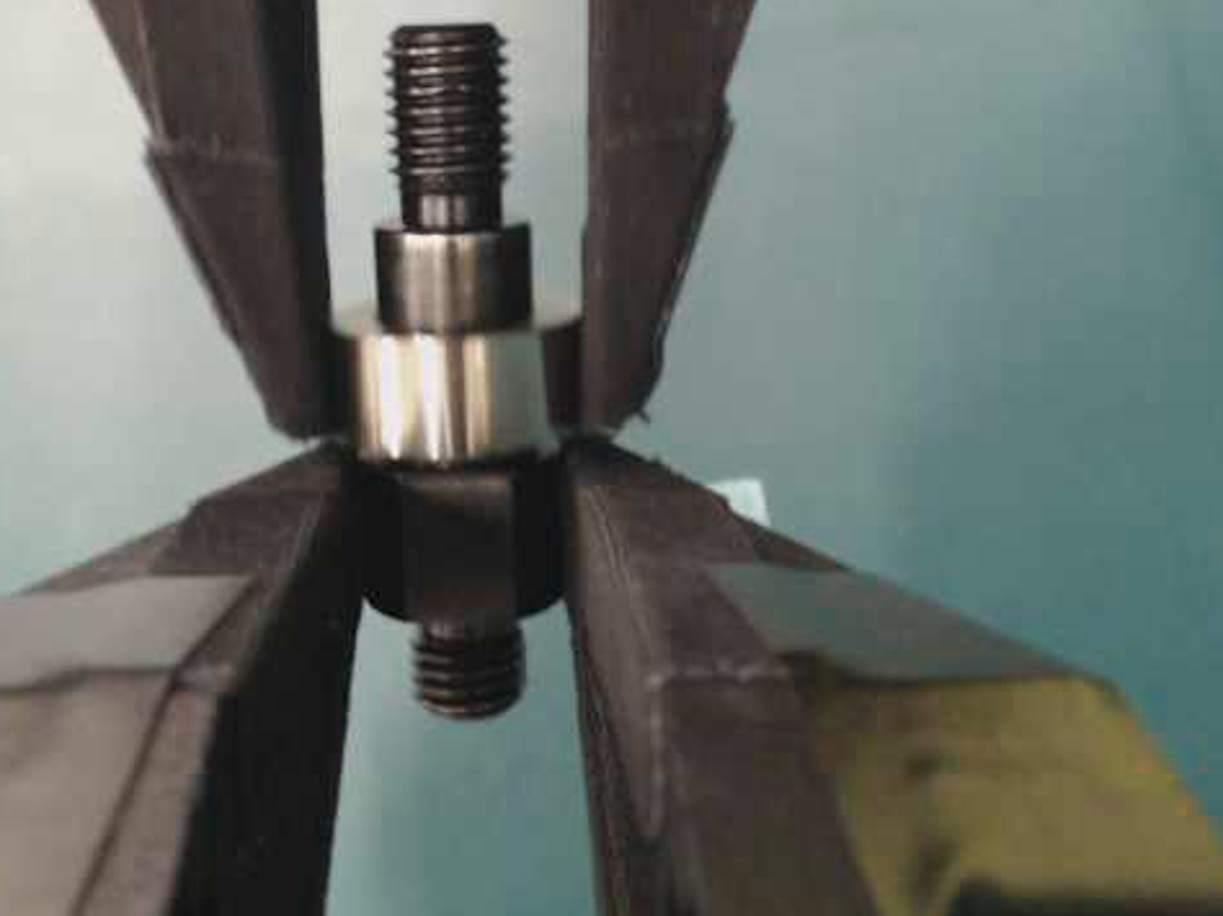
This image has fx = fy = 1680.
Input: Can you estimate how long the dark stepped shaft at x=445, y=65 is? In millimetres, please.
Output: 18
